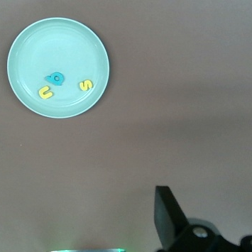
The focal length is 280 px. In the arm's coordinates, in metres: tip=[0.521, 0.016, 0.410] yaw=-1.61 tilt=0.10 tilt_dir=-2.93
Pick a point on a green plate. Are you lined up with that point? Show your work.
Green plate: at (57, 41)
Going straight down, the gripper lands at: (82, 78)
Gap right in the picture: about -0.049 m
Gap up in the picture: about 0.075 m
Picture right, in the arm's axes = (cos(yaw), sin(yaw)) = (cos(-1.61), sin(-1.61)) = (-0.039, -0.999)
Picture up, in the arm's axes = (-sin(yaw), cos(yaw)) = (0.999, -0.039)
Move = gap right * picture right + gap up * picture up = -0.049 * (-0.039, -0.999) + 0.075 * (0.999, -0.039) = (0.077, 0.046) m
New position = tip + move = (0.521, 0.016) + (0.077, 0.046) = (0.598, 0.062) m
Length of the move = sqrt(0.077^2 + 0.046^2) = 0.090 m
Lined up (within 0.02 m)? 0.090 >= 0.02, so no
